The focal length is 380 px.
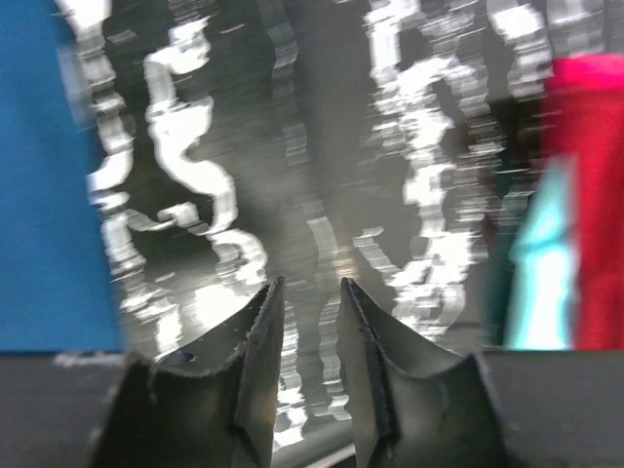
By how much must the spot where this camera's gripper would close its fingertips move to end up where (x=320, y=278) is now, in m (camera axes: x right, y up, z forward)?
(0.004, -0.004, 0.073)

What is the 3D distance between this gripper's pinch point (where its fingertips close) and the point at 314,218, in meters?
0.071

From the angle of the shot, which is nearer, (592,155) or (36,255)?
(36,255)

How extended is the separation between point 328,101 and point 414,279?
123 millimetres

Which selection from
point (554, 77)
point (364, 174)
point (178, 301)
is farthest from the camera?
point (554, 77)

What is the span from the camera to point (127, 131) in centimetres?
17.2

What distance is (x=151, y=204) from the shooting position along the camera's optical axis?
0.596 ft

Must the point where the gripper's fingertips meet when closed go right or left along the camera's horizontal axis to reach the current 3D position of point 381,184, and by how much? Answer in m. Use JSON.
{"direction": "right", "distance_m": 0.040}

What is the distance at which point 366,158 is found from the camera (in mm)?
218

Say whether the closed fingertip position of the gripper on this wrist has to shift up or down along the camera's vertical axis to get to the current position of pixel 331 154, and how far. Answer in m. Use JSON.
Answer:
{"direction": "up", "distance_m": 0.065}

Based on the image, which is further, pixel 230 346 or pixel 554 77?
pixel 554 77

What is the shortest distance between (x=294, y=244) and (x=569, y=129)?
190 millimetres

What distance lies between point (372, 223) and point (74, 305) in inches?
6.30

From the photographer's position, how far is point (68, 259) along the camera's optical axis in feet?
0.561

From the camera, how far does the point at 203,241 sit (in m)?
0.194

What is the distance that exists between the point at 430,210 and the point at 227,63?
0.145 m

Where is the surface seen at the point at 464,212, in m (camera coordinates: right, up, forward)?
(0.098, 0.017, 0.252)

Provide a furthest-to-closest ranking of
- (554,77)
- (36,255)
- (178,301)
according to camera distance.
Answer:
(554,77)
(178,301)
(36,255)

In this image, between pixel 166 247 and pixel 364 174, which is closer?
pixel 166 247

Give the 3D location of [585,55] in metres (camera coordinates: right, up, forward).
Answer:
(0.187, 0.127, 0.261)

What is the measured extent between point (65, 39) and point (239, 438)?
0.565 feet

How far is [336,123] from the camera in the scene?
207mm

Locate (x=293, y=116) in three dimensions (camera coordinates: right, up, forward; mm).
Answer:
(-11, 63, 198)

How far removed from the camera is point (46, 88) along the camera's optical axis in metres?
0.154

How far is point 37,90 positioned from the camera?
0.502 ft

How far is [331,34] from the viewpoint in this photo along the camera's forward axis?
0.197 meters

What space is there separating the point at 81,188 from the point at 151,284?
5.4cm
